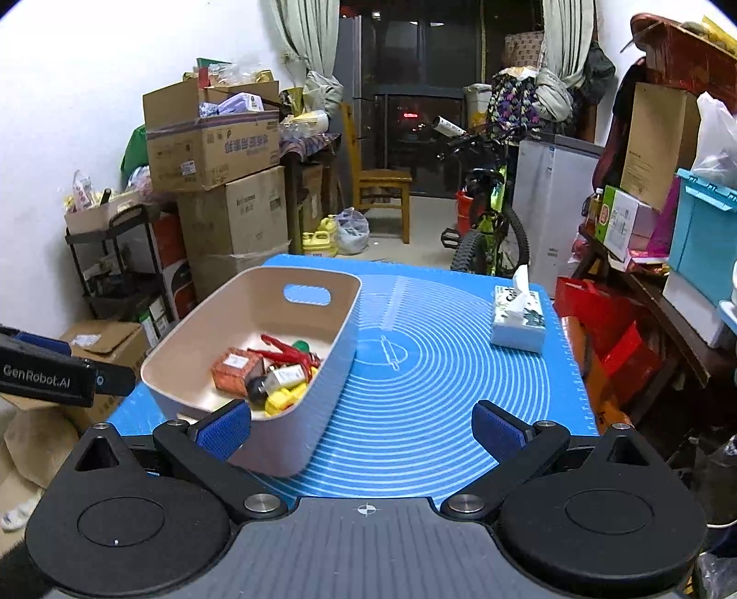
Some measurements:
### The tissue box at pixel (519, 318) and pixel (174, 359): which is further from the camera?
I think the tissue box at pixel (519, 318).

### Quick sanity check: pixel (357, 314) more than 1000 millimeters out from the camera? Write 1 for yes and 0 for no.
0

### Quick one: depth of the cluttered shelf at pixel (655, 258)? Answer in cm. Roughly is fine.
Close to 78 centimeters.

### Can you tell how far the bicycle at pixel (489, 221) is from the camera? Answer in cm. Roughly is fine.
Approximately 118 centimeters.

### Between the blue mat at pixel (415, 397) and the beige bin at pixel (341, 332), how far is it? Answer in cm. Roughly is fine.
I get 15 centimeters.

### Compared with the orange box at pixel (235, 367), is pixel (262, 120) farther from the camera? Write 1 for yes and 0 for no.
1

